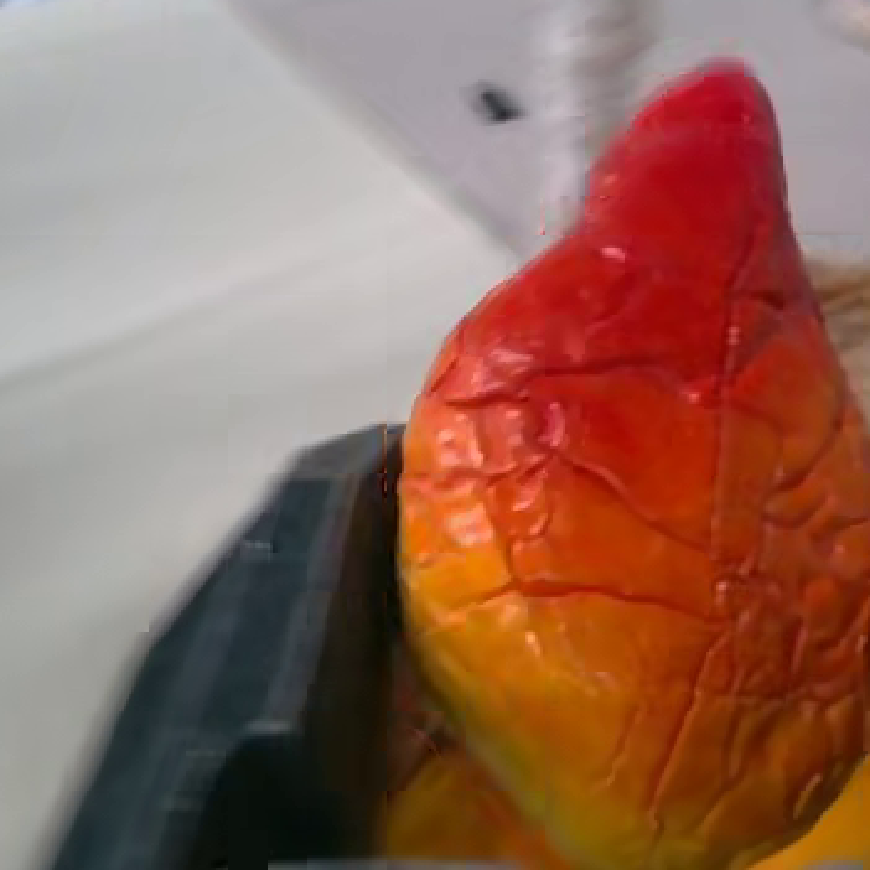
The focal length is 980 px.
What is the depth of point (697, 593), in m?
0.069
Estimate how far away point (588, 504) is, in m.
0.071
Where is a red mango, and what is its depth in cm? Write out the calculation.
Pixel: (643, 504)
Opposite edges: (545, 251), (739, 868)
Size in the image = √((739 - 545)² + (868 - 251)²) = 647 px
True size ≈ 5.0 cm
Depth = focal length · true size / size in the image = 980 · 5.0 / 647 = 7.6 cm
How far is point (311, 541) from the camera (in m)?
0.073
